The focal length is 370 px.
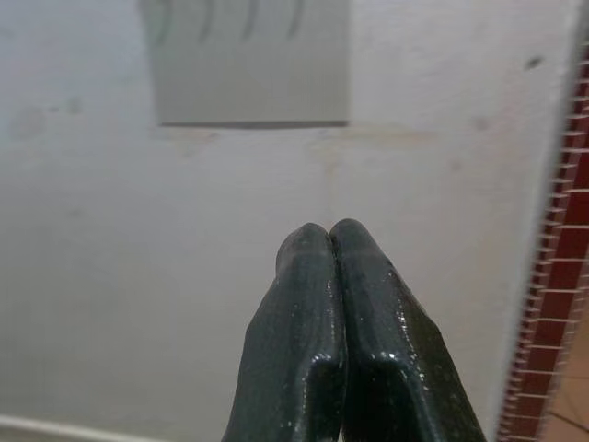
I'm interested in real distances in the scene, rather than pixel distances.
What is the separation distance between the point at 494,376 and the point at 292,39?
2.069ft

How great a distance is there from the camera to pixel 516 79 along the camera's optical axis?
0.469 metres

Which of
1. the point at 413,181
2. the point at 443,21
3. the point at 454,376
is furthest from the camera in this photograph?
the point at 413,181

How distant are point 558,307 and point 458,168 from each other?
0.256 meters

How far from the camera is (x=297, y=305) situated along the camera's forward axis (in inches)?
2.48

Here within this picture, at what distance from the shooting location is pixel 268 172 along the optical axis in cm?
57.8

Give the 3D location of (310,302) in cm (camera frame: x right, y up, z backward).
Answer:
(0.3, -1.4, -6.3)

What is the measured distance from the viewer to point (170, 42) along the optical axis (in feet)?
1.745

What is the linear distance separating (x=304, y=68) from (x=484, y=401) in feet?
2.089

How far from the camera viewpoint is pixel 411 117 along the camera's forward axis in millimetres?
509

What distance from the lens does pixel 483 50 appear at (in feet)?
1.522

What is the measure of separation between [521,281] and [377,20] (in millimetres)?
430

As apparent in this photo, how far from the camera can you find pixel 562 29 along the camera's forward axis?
1.449 feet

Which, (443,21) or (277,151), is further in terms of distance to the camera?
(277,151)

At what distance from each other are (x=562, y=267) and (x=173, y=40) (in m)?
0.640

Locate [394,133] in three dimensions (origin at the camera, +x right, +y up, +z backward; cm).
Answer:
(13.9, 11.7, -52.1)

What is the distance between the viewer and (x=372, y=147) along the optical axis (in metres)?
0.534

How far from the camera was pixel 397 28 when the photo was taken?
0.471 meters

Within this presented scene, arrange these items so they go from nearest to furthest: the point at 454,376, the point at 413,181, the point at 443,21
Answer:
1. the point at 454,376
2. the point at 443,21
3. the point at 413,181

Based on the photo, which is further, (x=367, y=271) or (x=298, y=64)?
(x=298, y=64)

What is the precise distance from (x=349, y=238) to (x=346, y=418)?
0.124 feet

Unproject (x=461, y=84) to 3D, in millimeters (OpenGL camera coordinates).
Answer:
(217, 173, -482)

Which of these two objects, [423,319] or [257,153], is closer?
[423,319]
